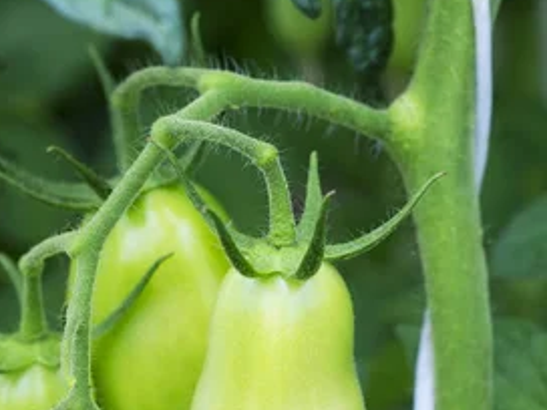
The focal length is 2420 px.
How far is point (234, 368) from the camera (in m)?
0.465
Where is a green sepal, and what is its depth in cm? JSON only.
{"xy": [35, 181], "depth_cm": 51.2}
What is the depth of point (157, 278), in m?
0.492
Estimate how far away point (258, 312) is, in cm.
46.2
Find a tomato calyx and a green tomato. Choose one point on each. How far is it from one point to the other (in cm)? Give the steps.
Tomato calyx: pixel (300, 232), depth ≈ 46.3 cm
Green tomato: pixel (157, 332), depth ≈ 49.3 cm
Gap across the image ≈ 3.2 cm
Depth gap = 49.3 − 46.3 = 3.0 cm
Total distance = √(gap across the image² + depth gap²) = √(3.2² + 3.0²) = 4.4 cm
